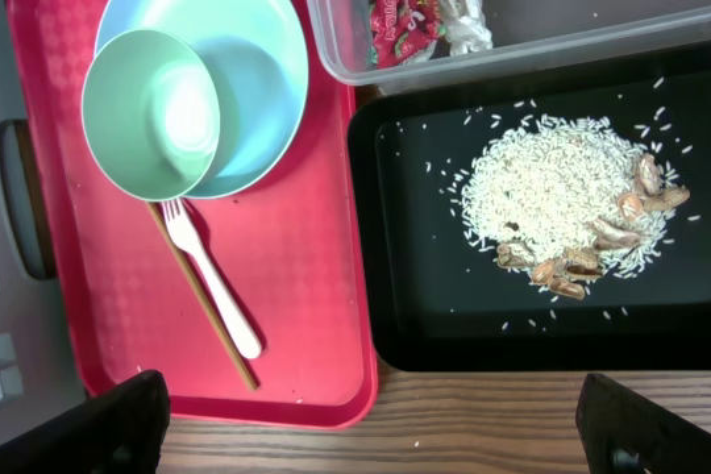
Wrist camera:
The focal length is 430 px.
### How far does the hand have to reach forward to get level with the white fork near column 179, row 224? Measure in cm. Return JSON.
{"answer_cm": 25.6}

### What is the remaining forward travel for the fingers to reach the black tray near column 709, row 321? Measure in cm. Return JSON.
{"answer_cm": 16.0}

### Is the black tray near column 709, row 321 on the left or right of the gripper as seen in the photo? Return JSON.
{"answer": "right"}

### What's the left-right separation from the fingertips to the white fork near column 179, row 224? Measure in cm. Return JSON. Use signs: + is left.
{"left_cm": 16.3}

